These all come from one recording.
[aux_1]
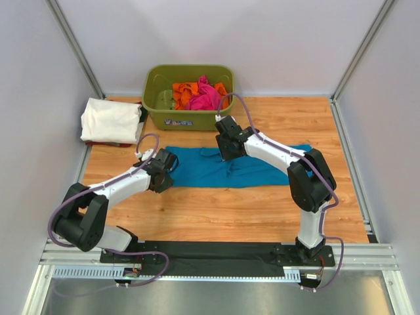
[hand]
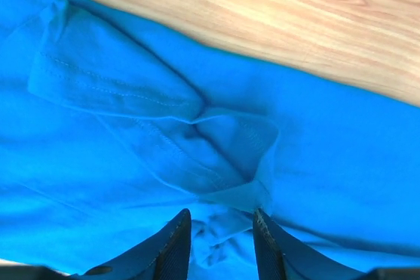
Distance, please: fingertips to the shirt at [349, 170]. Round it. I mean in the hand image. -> roughly 10 cm
